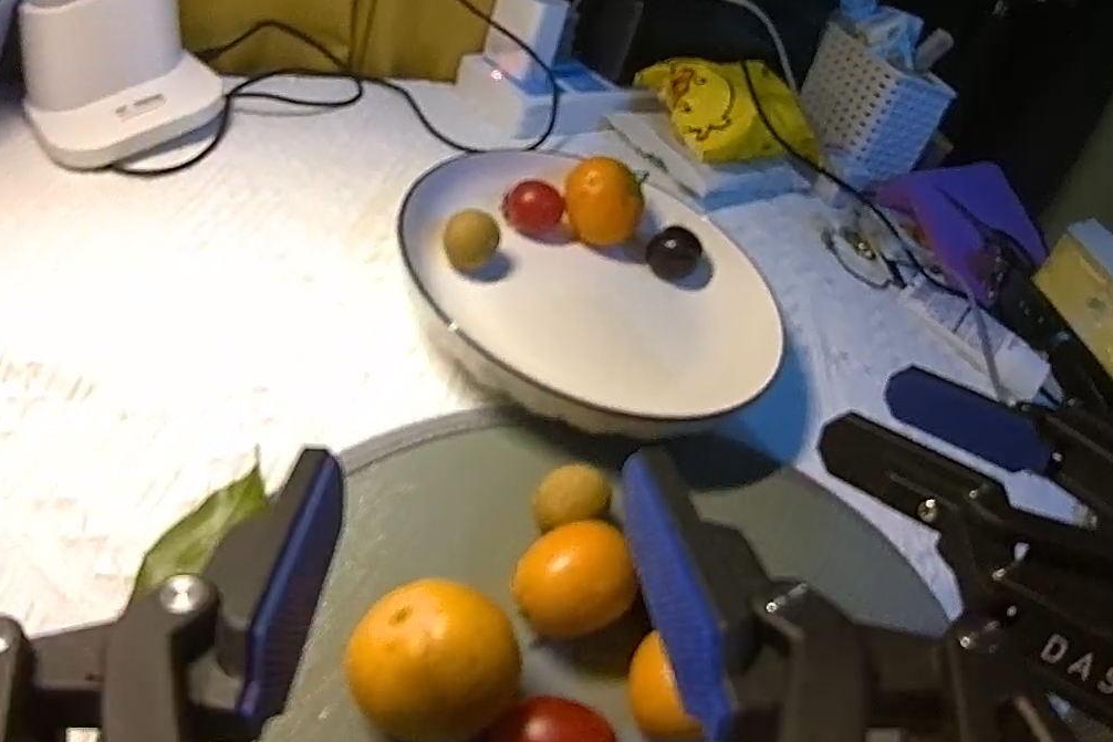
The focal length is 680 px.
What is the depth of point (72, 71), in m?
0.289
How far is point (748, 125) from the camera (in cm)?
39.5
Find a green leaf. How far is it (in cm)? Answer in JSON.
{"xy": [184, 550], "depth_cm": 17.6}
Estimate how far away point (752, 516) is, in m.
0.238
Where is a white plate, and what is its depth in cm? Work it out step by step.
Location: (571, 330)
Endpoints: (398, 223), (777, 372)
Size in the image = √((777 - 398)² + (372 - 223)²) = 407 px
True size ≈ 17.0 cm
Depth = focal length · true size / size in the image = 680 · 17.0 / 407 = 28.4 cm
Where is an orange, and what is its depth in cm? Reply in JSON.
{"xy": [429, 665], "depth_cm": 13.5}
